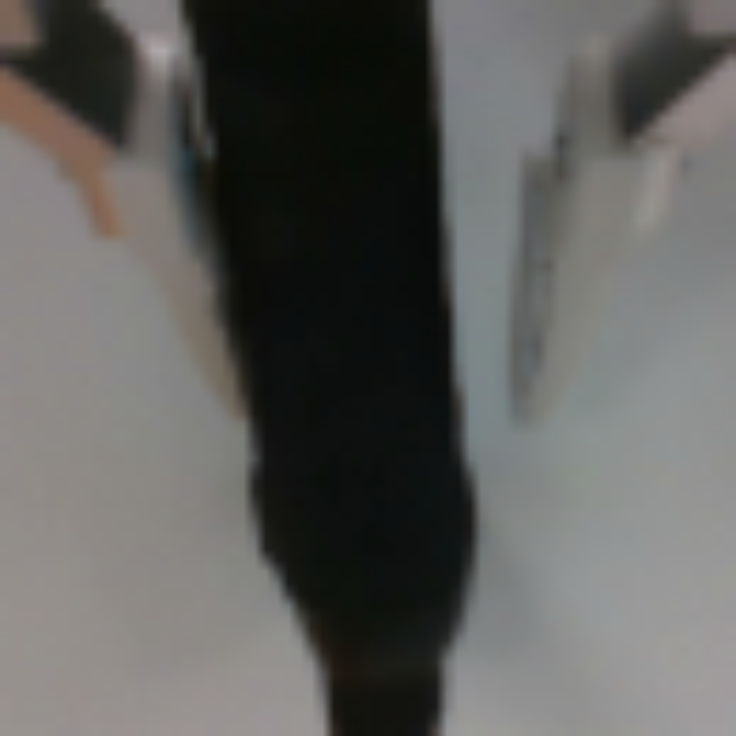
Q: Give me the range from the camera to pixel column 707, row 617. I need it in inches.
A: 10.1in
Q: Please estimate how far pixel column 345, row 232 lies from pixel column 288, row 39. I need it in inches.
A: 0.9in
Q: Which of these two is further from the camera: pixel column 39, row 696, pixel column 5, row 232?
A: pixel column 39, row 696
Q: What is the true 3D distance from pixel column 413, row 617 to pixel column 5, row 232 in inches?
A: 4.4in
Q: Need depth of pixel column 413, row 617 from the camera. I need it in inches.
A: 6.6in
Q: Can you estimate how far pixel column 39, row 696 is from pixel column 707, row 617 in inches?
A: 5.9in
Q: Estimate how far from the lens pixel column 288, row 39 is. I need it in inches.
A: 5.2in
